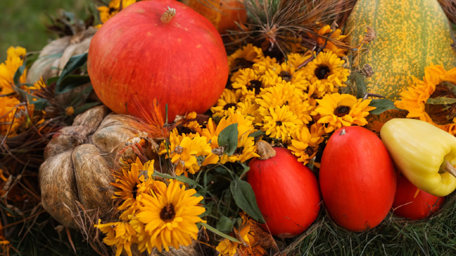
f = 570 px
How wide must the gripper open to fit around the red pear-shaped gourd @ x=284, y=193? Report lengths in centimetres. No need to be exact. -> Just about 9cm.
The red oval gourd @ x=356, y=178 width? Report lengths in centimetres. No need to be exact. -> Close to 10cm.
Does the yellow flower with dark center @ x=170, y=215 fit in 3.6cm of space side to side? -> no
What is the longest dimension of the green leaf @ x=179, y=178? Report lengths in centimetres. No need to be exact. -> Best guess, 7cm.
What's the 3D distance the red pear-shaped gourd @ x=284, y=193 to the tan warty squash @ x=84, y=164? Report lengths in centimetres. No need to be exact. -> It comes to 28cm.
